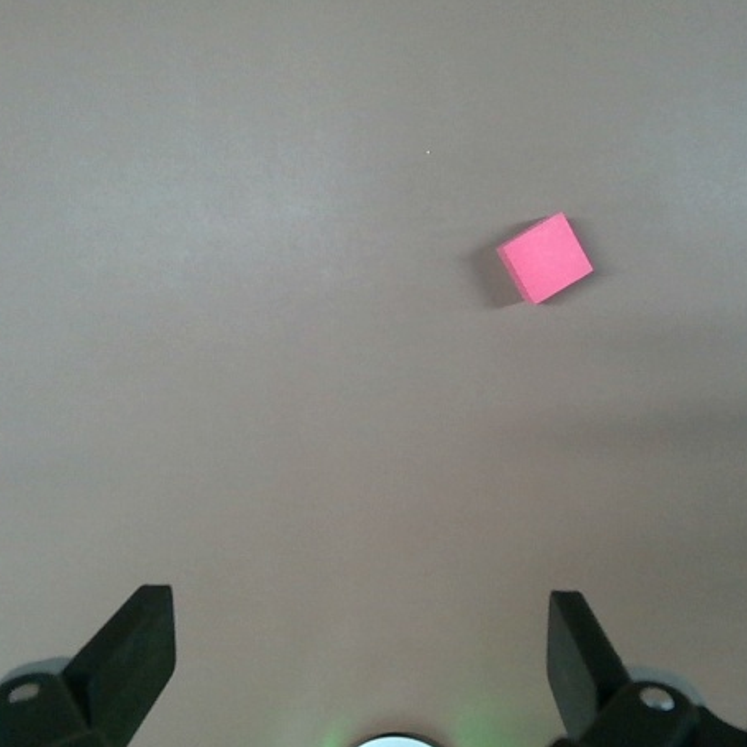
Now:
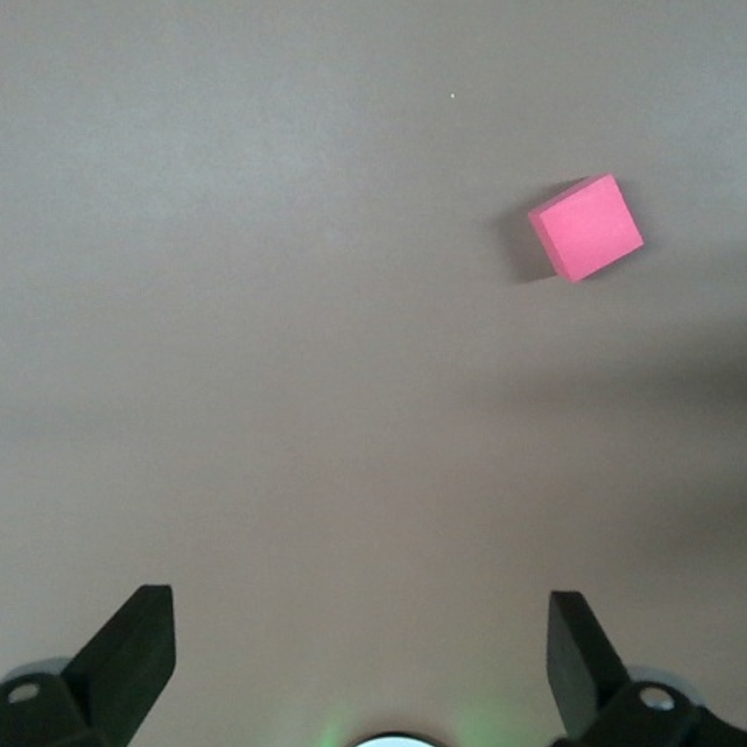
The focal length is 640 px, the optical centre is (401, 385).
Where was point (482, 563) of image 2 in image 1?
[469, 565]
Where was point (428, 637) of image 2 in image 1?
[422, 638]
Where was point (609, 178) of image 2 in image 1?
[560, 216]
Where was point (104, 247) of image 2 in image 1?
[130, 286]
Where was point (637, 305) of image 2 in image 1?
[596, 325]
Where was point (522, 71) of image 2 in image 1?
[486, 130]
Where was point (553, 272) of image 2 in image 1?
[520, 298]
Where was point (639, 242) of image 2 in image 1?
[589, 269]
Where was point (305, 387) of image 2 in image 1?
[305, 405]
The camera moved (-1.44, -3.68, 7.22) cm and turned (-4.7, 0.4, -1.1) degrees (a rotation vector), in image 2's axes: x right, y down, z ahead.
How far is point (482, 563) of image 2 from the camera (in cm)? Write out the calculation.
Same point in image 1: (469, 565)
Lens distortion: small
With the camera's turn undone = (469, 565) rotated by (4.7, -0.4, 1.1) degrees = (460, 511)
Parallax in y = 511 - 563 = -52 px
Pixels from centre = 511 - 385 = 126 px
Depth = (focal length * move down - pixels from centre * move ahead) / parallax = (640 * (-3.68) - 126 * 7.22) / (-52) = (-2355.2 - 909.72) / (-52) = -3264.92 / (-52) = 62.8 cm
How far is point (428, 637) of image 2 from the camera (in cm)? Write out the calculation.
Same point in image 1: (422, 638)
Lens distortion: small
With the camera's turn undone = (422, 638) rotated by (4.7, -0.4, 1.1) degrees = (413, 579)
Parallax in y = 579 - 637 = -58 px
Pixels from centre = 579 - 385 = 194 px
Depth = (focal length * move down - pixels from centre * move ahead) / parallax = (640 * (-3.68) - 194 * 7.22) / (-58) = (-2355.2 - 1400.68) / (-58) = -3755.88 / (-58) = 64.8 cm
